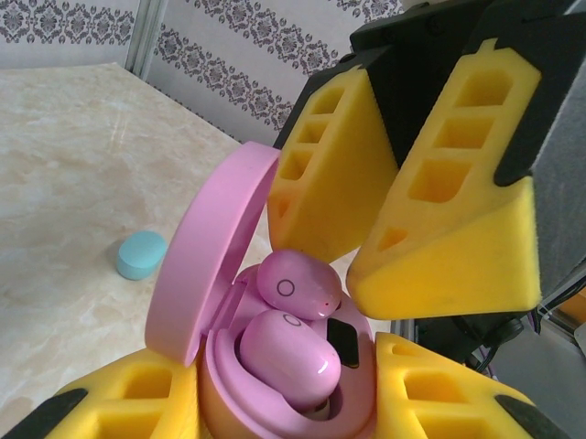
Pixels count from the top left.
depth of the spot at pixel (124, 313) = 34.1 cm
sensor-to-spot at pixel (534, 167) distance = 6.2 cm
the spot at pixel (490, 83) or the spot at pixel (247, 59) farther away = the spot at pixel (247, 59)
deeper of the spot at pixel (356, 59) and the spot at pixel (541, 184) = the spot at pixel (356, 59)
